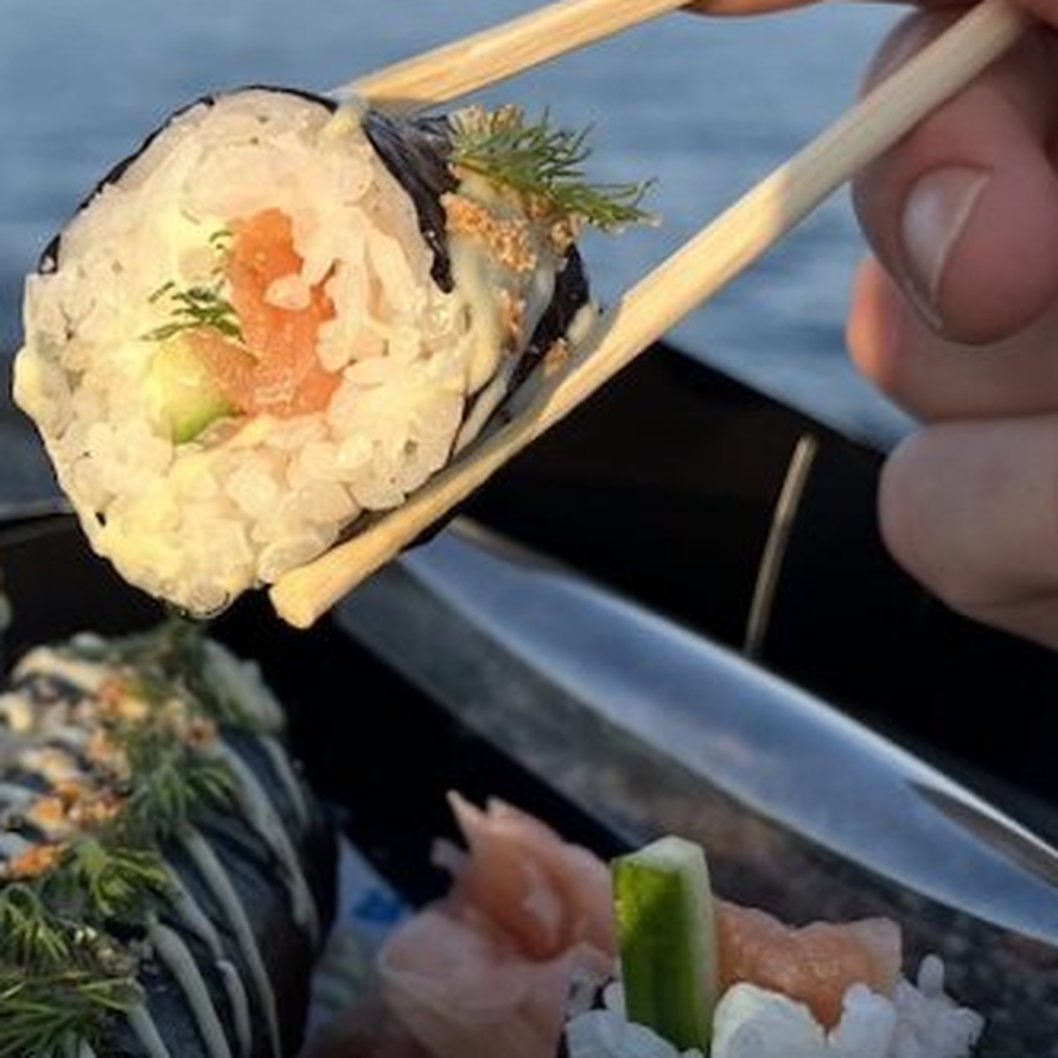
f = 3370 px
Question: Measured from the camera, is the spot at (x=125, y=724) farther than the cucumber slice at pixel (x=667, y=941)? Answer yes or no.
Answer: yes

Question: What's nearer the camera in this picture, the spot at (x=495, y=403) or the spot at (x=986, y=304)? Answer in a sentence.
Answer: The nearer one is the spot at (x=495, y=403).

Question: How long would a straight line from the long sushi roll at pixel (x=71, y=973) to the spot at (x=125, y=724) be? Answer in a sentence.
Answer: I'd say 8.3 cm.

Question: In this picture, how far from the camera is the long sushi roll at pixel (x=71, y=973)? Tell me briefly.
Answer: Roughly 42.0 cm from the viewpoint.

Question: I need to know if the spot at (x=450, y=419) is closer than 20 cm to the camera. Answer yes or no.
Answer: no

